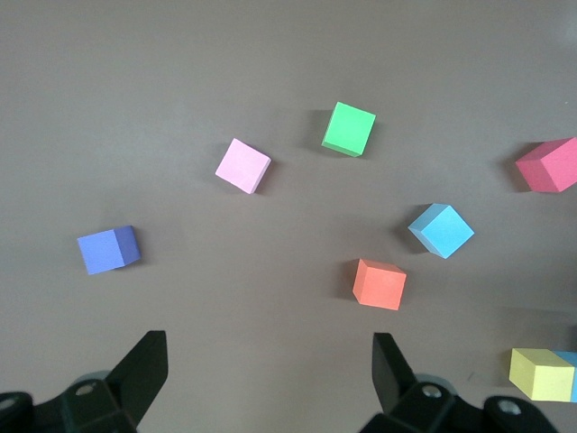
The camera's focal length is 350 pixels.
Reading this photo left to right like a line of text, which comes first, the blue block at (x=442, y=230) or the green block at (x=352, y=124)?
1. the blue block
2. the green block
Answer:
2. the green block
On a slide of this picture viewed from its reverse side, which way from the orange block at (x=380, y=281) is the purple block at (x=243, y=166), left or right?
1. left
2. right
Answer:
2. right
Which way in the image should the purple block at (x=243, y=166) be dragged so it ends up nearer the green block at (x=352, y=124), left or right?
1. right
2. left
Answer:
1. right
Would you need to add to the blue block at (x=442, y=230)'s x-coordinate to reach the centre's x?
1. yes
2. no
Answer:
2. no
